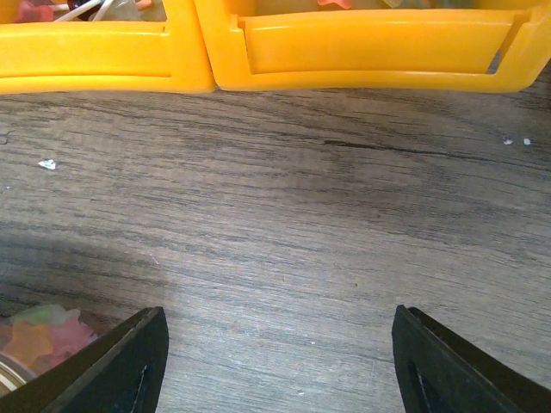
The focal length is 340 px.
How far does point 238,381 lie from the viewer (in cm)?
17.8

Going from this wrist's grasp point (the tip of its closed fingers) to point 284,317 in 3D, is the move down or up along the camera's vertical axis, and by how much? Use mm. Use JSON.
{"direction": "down", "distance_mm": 23}

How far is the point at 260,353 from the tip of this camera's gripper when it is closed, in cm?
9.1

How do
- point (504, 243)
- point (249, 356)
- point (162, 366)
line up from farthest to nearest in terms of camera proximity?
1. point (249, 356)
2. point (504, 243)
3. point (162, 366)

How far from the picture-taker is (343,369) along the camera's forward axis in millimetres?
169

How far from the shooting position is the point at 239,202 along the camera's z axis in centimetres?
17.1

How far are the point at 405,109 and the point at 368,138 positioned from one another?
0.021 m

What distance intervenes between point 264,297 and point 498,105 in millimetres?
143

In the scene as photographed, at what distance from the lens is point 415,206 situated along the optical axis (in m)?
0.159

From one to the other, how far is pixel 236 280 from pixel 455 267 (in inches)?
4.21

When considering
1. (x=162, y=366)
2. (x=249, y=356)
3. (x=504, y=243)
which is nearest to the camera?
(x=162, y=366)

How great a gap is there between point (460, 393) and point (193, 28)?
0.421ft

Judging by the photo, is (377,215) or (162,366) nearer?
(162,366)

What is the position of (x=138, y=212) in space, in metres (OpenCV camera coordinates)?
(-0.072, 0.004, 0.179)

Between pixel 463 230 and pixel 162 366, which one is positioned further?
pixel 463 230

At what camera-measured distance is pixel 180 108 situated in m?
0.172

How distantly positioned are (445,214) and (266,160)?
8.9cm

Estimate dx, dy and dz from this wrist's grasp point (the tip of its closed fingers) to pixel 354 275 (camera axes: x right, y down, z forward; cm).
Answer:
(3.8, 0.0, 7.0)

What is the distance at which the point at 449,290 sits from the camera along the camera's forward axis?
159mm

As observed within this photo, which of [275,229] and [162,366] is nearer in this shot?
[162,366]

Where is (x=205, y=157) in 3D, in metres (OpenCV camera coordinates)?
(-0.035, -0.025, 0.172)

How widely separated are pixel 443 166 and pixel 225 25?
11.3cm

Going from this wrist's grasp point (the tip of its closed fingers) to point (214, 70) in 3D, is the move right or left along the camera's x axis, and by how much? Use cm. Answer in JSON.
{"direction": "left", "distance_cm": 2.4}

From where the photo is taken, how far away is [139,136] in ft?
0.577

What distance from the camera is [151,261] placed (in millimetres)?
180

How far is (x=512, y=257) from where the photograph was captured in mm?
154

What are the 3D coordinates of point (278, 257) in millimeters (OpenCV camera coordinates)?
(2, 26, 170)
